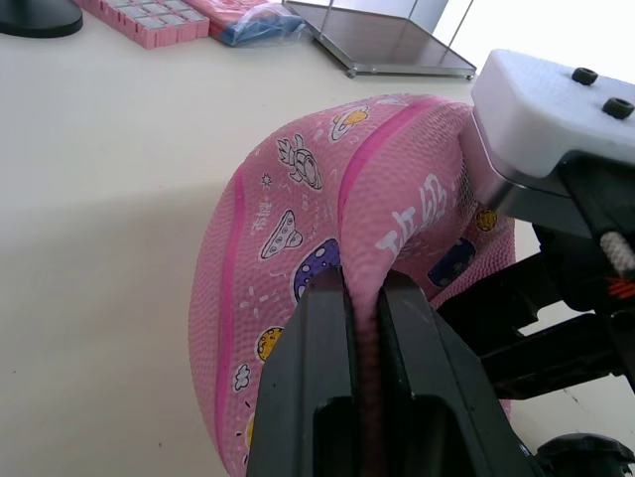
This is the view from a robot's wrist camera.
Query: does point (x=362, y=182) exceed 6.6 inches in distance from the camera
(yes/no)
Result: No
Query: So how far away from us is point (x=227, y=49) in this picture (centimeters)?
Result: 44.9
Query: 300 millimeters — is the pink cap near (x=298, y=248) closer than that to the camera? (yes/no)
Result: Yes
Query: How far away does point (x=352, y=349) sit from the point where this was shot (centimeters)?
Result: 6.5
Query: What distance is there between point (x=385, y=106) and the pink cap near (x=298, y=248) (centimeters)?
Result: 4.7
